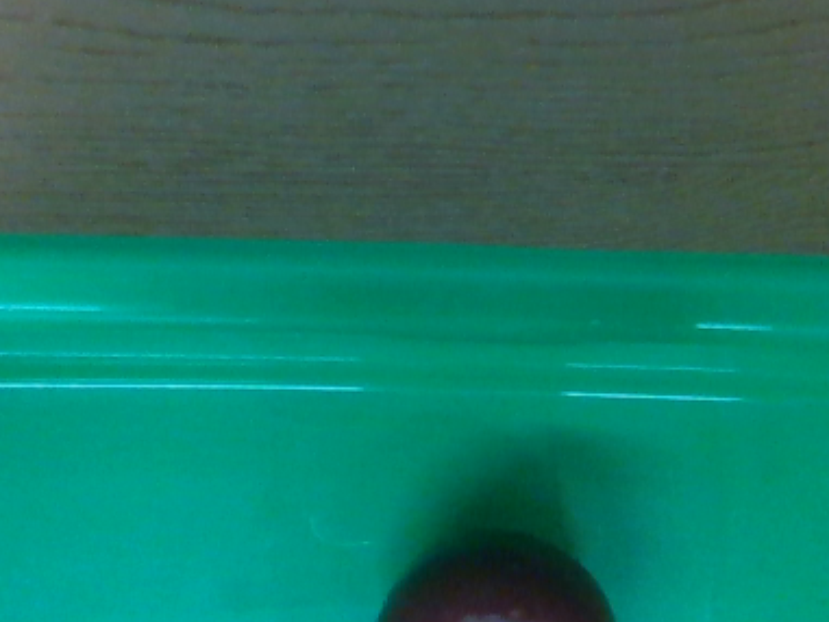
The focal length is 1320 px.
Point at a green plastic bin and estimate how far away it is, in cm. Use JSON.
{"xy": [135, 453], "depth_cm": 31.1}
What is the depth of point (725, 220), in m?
0.320
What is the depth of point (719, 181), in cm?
32.1
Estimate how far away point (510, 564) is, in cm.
27.6
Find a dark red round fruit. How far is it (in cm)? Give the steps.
Location: (499, 603)
Endpoints: (388, 602), (605, 602)
Span in the image = 605 − 388 = 217 px
Physical span ≈ 4.5 cm
Distance from the camera = focal length × physical span ÷ span in the image = 1320 × 4.5 ÷ 217 = 27.4 cm
